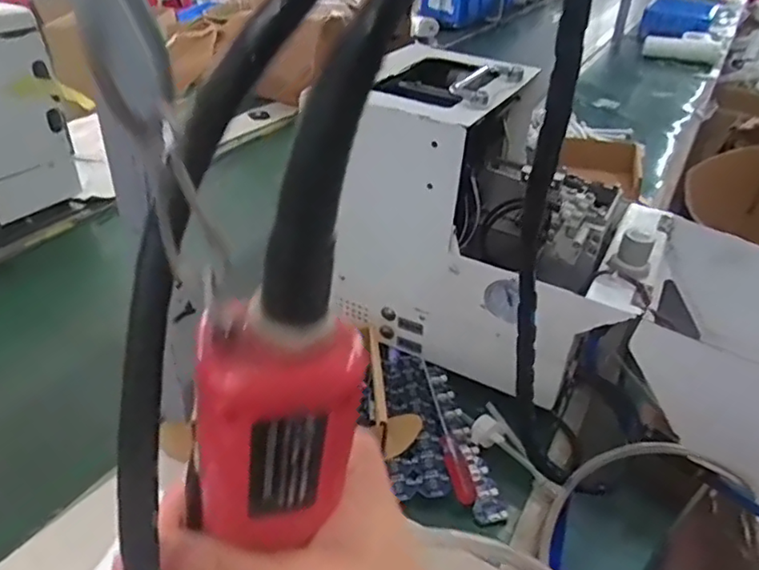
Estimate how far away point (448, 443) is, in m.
0.564
